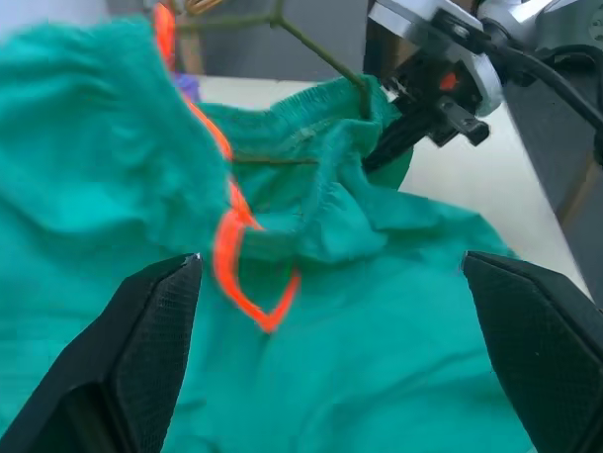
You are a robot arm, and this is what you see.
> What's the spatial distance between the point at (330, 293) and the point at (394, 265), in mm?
57
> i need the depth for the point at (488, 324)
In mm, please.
93
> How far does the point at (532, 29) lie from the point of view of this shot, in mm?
266
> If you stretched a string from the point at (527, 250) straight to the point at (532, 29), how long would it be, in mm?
167
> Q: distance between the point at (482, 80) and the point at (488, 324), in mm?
211
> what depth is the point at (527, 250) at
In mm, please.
322
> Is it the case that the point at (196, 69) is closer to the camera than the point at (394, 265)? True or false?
False.
